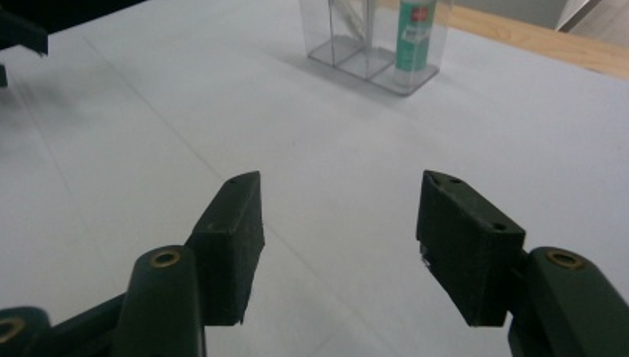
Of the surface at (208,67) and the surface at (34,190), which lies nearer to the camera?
surface at (34,190)
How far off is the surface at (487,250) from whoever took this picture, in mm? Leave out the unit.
72
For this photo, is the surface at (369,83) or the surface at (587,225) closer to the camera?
surface at (587,225)
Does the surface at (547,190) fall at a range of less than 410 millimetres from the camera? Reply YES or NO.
YES
